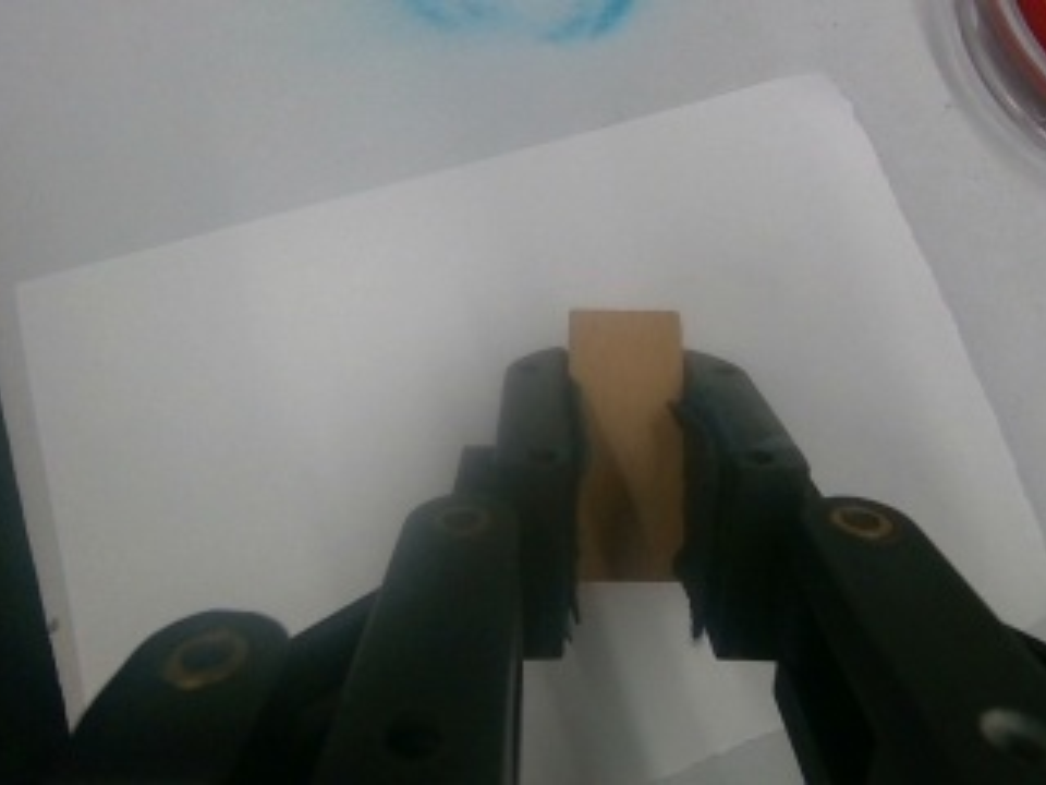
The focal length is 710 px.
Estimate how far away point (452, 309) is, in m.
0.118
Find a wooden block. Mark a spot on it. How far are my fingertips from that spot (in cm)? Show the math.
Where the fingertips would meet: pixel (617, 433), depth ≈ 11.2 cm
Wooden block: pixel (625, 341), depth ≈ 9.4 cm
Forward = object depth - fingertip depth = 9.4 - 11.2 = -1.8 cm
Right of the fingertips ≈ 0.0 cm
Down from the fingertips ≈ -1.3 cm
Straight-line distance = √(forward² + right² + down²) = √((-1.8)² + 0.0² + (-1.3)²) = 2.2 cm
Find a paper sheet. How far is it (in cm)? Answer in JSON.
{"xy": [266, 361], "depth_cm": 11.5}
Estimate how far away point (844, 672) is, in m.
0.059
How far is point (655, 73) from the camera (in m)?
0.130
